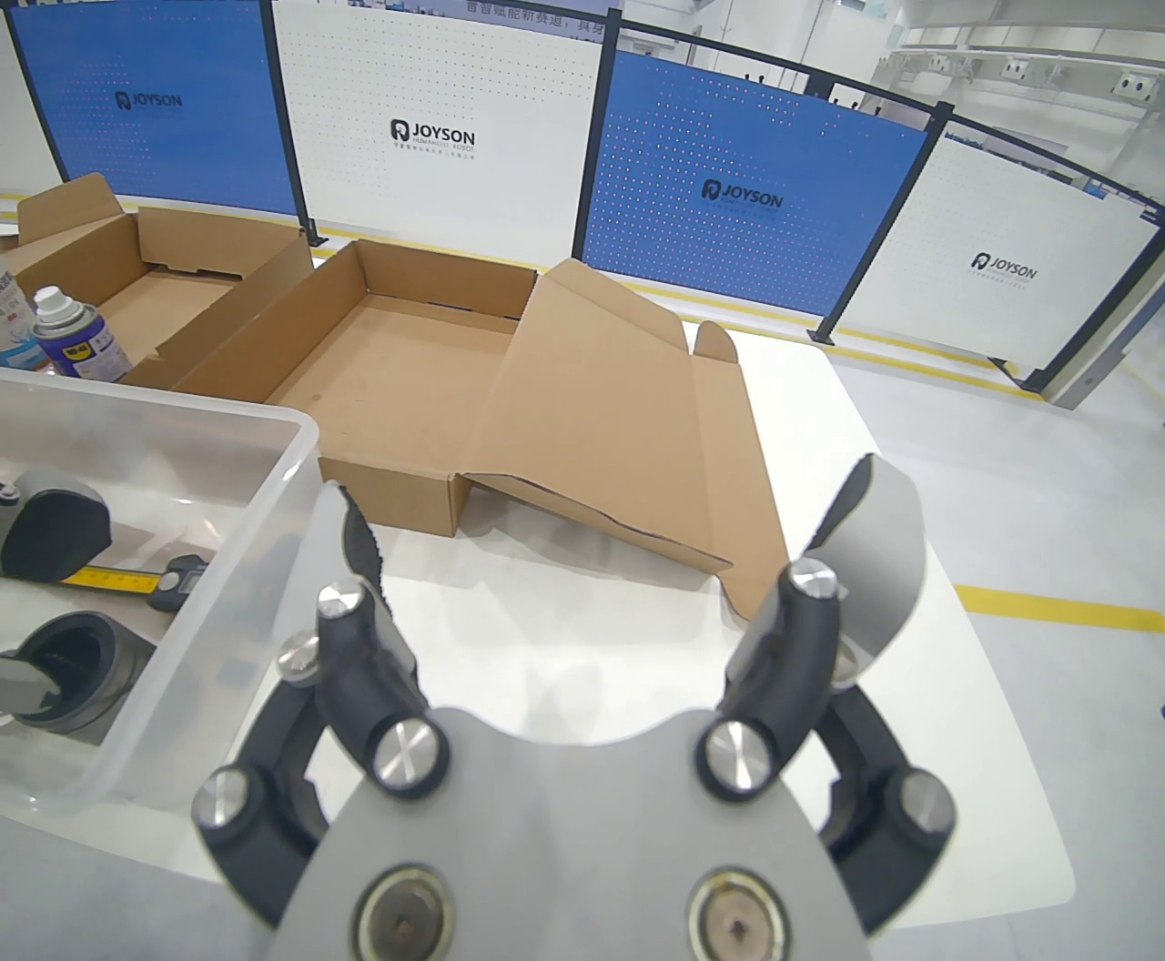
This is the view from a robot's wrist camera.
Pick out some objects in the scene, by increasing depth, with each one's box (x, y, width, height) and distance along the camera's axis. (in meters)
- clear plastic bin: [0, 370, 321, 443]; 0.288 m
- open cardboard box: [176, 240, 611, 378]; 0.434 m
- open cardboard box: [3, 174, 309, 214]; 0.472 m

